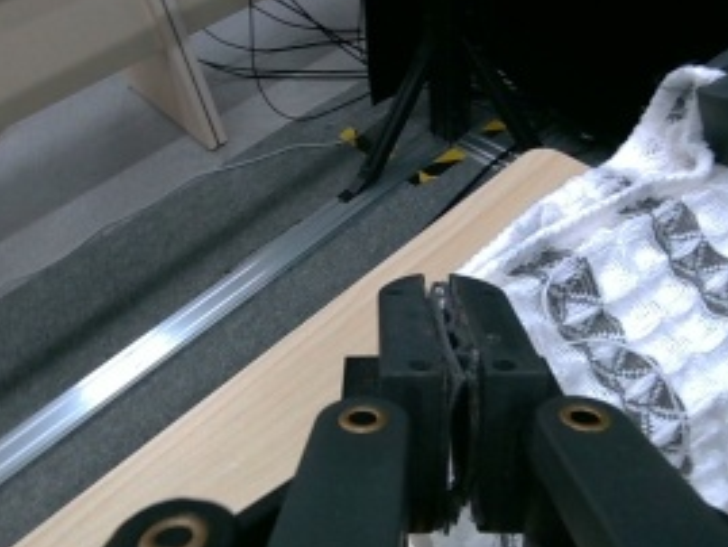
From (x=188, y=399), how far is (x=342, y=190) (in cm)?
64.3

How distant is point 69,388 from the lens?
1244mm

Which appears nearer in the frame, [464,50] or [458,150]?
[464,50]

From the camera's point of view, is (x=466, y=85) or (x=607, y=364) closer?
(x=607, y=364)

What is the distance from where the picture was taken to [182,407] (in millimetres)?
1202

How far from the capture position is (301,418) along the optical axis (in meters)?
0.434

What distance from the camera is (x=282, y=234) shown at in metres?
1.461

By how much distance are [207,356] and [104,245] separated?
0.466m

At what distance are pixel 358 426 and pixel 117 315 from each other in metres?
1.406

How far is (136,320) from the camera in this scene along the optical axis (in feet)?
4.412

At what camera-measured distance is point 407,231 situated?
1.425 m

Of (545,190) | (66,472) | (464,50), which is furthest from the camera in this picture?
(464,50)

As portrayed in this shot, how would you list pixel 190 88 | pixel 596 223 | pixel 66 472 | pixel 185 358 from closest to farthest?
pixel 596 223, pixel 66 472, pixel 185 358, pixel 190 88

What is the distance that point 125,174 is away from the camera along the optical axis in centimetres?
168.0

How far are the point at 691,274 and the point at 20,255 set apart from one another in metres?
1.683

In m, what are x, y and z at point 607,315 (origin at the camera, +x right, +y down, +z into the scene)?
(0.052, 0.009, 0.123)

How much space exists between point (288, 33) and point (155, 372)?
4.251 feet

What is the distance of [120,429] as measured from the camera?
119.3 cm

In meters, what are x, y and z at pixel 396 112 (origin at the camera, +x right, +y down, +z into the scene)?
(0.079, -0.385, 1.410)

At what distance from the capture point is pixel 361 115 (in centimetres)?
171.9

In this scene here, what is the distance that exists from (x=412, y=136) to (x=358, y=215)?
310 millimetres

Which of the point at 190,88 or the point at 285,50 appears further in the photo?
the point at 285,50

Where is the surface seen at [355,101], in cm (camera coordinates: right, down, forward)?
(-2.3, -51.3, 176.5)
